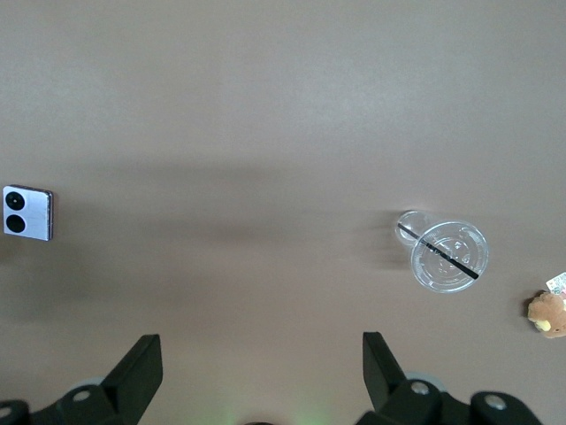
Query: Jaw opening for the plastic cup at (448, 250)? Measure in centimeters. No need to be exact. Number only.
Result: 9
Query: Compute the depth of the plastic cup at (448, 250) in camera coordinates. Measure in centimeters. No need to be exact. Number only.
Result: 44
